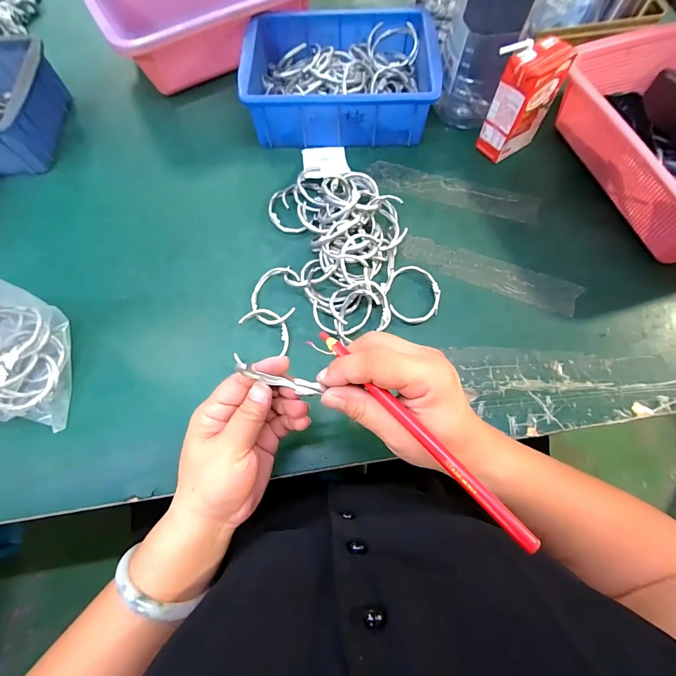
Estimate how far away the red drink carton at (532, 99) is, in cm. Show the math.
Edge pixels: (553, 36), (490, 161)
Real span across the view ≈ 16.8 cm
Span in the image = √((553 − 490)² + (161 − 36)²) = 140 px
Focal length ≈ 330 px
Depth = focal length × real span ÷ span in the image = 330 × 16.8 ÷ 140 = 39.6 cm
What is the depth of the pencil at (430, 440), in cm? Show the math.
Edge pixels: (320, 334), (536, 550)
Real span across the view ≈ 18.1 cm
Span in the image = √((536 − 320)² + (550 − 334)²) = 305 px
Depth = focal length × real span ÷ span in the image = 330 × 18.1 ÷ 305 = 19.6 cm
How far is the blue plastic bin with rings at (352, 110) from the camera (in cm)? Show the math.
Edge pixels: (237, 78), (443, 78)
Real span across the view ≈ 27.9 cm
Span in the image = 443 − 237 = 206 px
Depth = focal length × real span ÷ span in the image = 330 × 27.9 ÷ 206 = 44.7 cm
